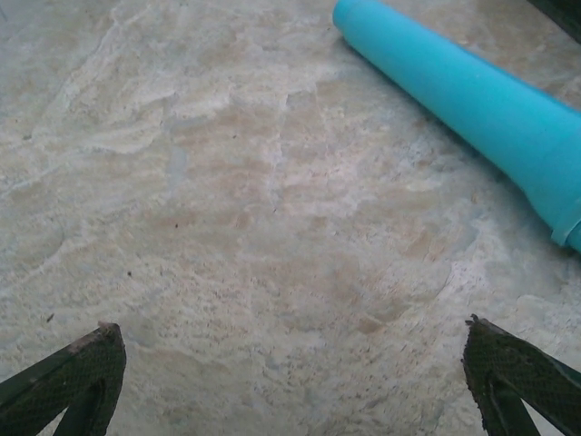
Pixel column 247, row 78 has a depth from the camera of 9.0 in.
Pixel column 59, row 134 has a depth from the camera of 7.8 in.
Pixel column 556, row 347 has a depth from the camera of 4.9 in.
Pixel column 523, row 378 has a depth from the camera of 2.8 in.
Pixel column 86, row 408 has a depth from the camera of 3.2 in.
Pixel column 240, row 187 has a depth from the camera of 6.7 in.
